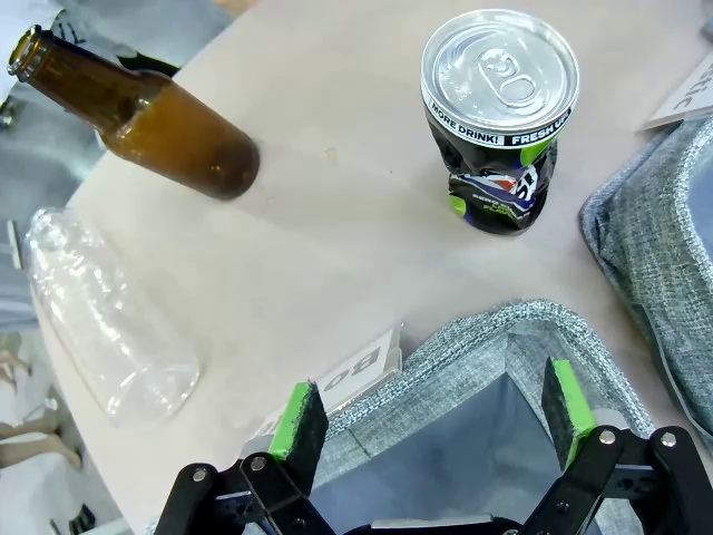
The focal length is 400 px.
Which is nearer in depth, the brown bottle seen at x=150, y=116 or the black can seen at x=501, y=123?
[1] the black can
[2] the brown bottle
[1]
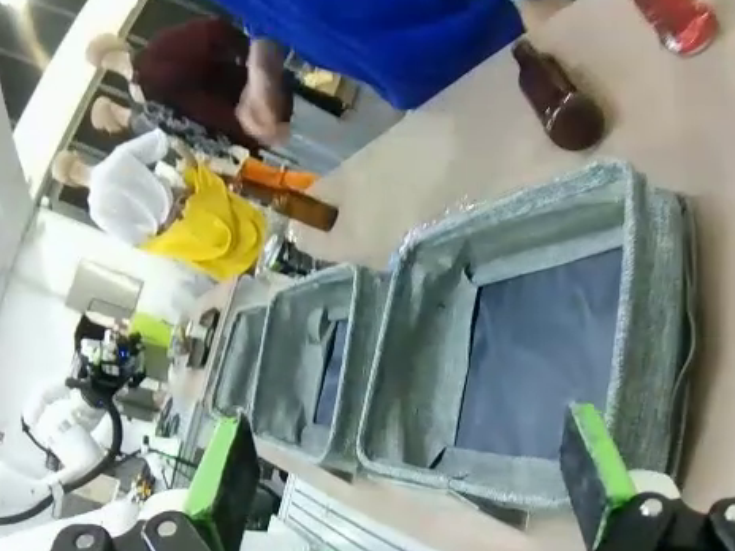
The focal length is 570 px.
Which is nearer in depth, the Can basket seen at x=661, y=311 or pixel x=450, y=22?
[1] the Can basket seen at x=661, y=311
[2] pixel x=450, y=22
[1]
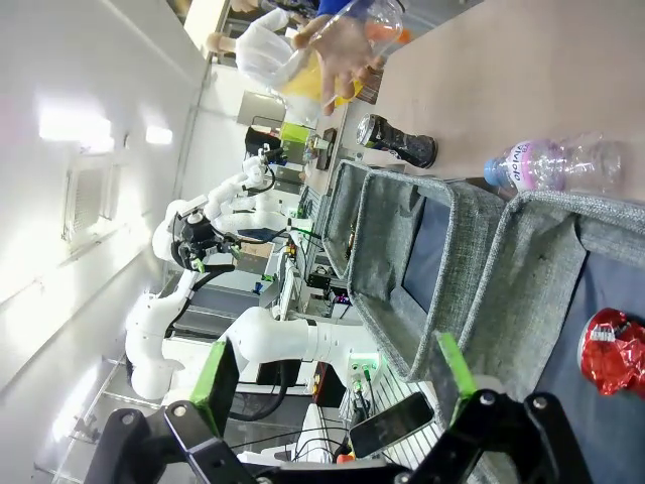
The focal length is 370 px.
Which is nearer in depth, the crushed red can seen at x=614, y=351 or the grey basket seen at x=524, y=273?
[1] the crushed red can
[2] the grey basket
[1]
